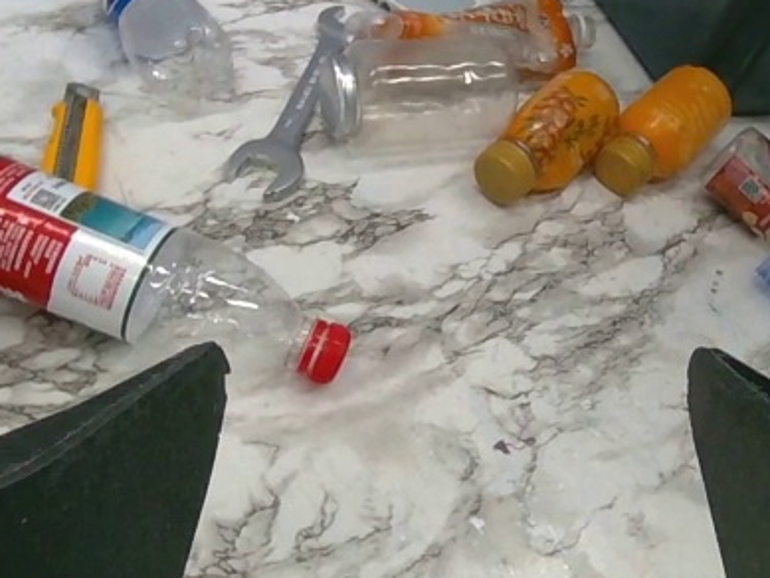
I need to move sideways to line up with the red cap at x=329, y=341, and the move is 3.0 inches to the left.
With respect to the gripper tips, the lateral displacement of the wrench is 5.4 inches to the left.
Ignoring sideways offset, the wrench is ahead of the fingertips along the gripper's axis by 12.2 inches.
The along-axis distance from the fingertips to the blue-capped bottle at x=175, y=44 works out to 14.2 inches.
In the left-right direction, the blue-capped bottle at x=175, y=44 is displaced from the claw by 8.0 inches to the left.
